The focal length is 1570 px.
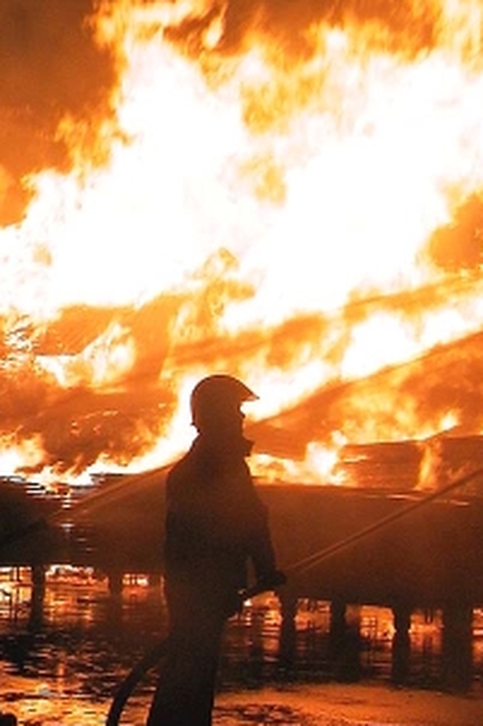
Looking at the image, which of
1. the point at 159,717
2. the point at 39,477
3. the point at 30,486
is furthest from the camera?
the point at 39,477

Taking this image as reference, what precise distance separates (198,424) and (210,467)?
0.22 meters

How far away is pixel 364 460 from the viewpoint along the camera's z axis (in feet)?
66.7

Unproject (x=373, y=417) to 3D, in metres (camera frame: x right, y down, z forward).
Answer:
(1.89, 0.78, 22.66)

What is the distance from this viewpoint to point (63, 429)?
23.5m

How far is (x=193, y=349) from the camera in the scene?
25350 mm

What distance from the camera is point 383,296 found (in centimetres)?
2478

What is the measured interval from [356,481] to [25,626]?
599 cm

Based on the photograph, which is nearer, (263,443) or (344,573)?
(344,573)

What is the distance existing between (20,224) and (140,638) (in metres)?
14.6

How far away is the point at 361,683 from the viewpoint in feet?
38.9

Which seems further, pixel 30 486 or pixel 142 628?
pixel 30 486

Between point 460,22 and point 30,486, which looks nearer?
point 30,486

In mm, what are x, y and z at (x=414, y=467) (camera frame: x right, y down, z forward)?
(2175, 1319, 19879)

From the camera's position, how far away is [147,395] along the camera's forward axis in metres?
23.0

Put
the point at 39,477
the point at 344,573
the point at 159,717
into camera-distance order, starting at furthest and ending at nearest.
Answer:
the point at 39,477 > the point at 344,573 > the point at 159,717

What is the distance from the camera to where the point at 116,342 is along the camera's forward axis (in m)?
26.2

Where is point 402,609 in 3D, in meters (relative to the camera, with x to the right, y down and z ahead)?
(1.45, 2.22, 14.17)

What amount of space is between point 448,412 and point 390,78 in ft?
18.8

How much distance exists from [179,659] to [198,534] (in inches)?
23.4

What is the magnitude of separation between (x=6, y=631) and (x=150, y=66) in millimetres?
13042

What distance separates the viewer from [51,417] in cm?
2425

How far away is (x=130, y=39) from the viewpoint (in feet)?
84.2
